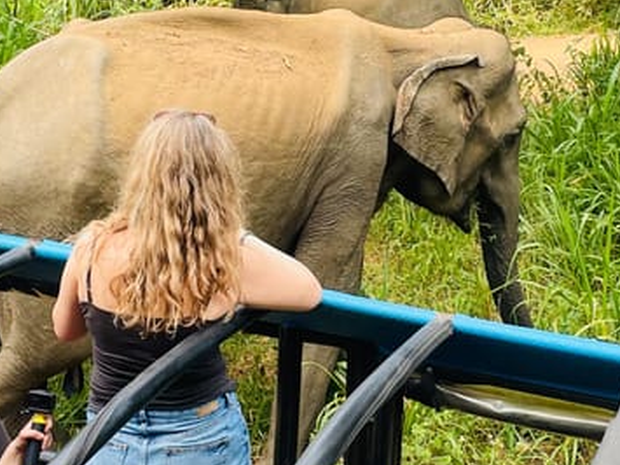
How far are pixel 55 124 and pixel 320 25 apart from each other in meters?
1.31

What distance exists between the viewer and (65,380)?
546 cm

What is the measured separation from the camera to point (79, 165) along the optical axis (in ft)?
15.5

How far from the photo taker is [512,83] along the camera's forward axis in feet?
18.9

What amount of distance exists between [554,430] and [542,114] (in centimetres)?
476

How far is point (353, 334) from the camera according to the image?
3346mm

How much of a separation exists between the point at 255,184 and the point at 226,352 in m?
1.04

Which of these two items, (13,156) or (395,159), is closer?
(13,156)

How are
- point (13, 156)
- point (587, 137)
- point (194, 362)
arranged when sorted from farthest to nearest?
point (587, 137) > point (13, 156) > point (194, 362)

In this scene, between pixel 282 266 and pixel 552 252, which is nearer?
pixel 282 266

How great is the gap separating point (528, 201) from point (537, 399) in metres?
3.68

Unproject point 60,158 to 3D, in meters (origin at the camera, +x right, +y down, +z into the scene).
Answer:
(-0.89, -0.26, 4.73)

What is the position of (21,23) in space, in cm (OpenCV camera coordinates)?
(-169, -122, 777)

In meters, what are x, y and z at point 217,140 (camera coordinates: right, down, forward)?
(-0.21, -0.20, 2.96)

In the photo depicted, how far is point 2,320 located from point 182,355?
2387 mm

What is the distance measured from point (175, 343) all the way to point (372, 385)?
60 centimetres

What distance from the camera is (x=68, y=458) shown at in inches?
91.7

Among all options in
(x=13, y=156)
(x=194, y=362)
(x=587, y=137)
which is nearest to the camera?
(x=194, y=362)

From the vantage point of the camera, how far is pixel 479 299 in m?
6.35

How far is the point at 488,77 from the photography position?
18.3 feet

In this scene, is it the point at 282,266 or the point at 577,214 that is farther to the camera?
the point at 577,214

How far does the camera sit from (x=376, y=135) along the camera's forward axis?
5.39 metres

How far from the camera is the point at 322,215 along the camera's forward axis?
5.42 metres
